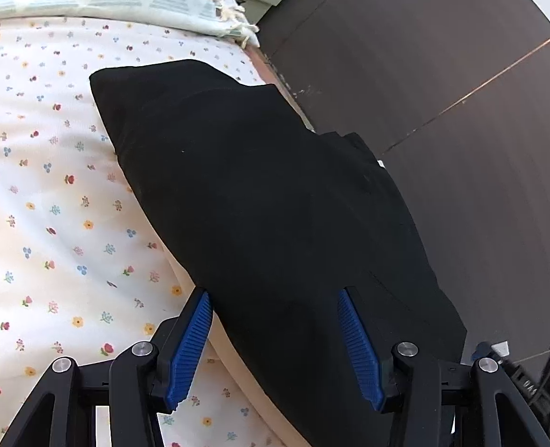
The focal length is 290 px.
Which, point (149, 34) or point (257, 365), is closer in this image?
point (257, 365)

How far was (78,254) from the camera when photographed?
0.16m

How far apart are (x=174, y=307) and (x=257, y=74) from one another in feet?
1.14

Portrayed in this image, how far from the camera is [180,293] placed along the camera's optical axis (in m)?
0.20

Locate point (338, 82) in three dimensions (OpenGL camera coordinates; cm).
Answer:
(27.9, 61.6, -113.9)

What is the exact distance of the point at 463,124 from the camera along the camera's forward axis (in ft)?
2.84

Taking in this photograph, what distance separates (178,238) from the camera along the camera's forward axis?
0.14 m

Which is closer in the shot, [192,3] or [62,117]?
[62,117]

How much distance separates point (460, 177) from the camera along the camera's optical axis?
0.93 m

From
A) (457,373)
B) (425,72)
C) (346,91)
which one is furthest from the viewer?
(346,91)

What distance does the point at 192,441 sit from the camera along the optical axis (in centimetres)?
15.6

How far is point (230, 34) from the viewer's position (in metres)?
0.38

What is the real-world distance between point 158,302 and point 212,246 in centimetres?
8.7

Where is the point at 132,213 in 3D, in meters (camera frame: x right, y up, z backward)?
(-0.109, 0.007, -0.202)

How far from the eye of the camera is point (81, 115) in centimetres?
20.0

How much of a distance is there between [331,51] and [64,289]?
4.289 ft

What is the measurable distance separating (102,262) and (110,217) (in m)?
0.04
